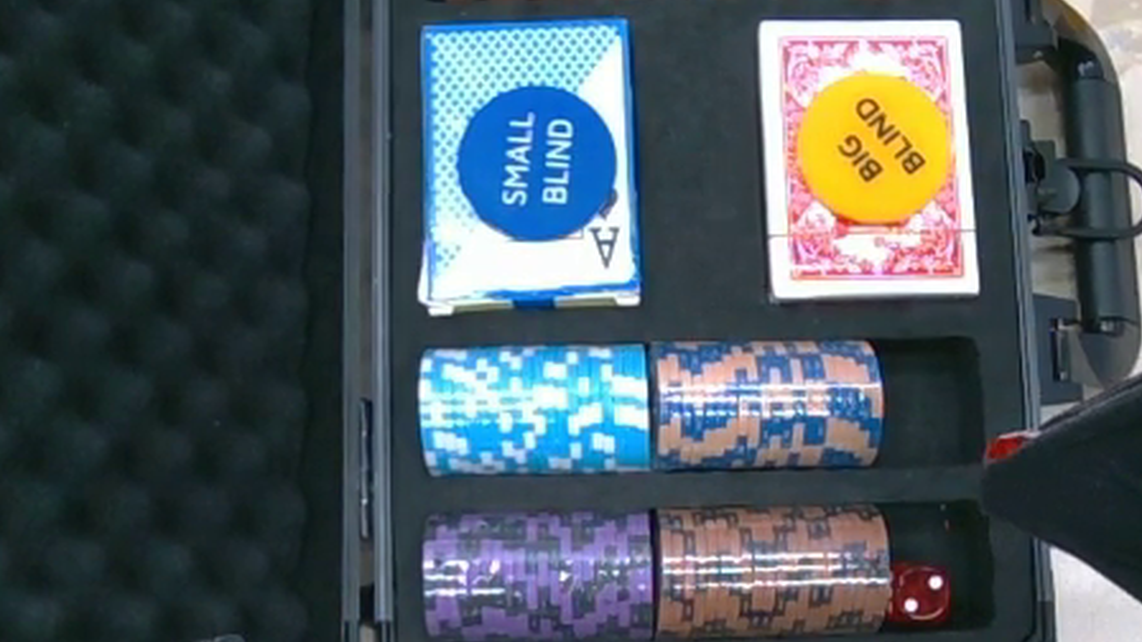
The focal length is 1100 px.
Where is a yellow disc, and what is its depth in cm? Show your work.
Position in the image: (873, 141)
Edge pixels: (812, 104), (935, 191)
Apparent span = sqrt((935 - 812)^2 + (191 - 104)^2) = 151 px
Actual span: about 4.7 cm
Depth = focal length * actual span / apparent span = 1100 * 4.7 / 151 = 34.2 cm
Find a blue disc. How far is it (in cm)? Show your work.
Position in the image: (534, 154)
Edge pixels: (457, 164), (615, 164)
Apparent span = 615 - 457 = 158 px
Actual span: about 4.8 cm
Depth = focal length * actual span / apparent span = 1100 * 4.8 / 158 = 33.4 cm
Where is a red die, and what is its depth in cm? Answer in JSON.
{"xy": [918, 579], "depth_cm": 34.5}
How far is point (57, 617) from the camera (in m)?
0.286
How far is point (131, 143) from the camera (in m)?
0.313
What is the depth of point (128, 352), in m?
0.308
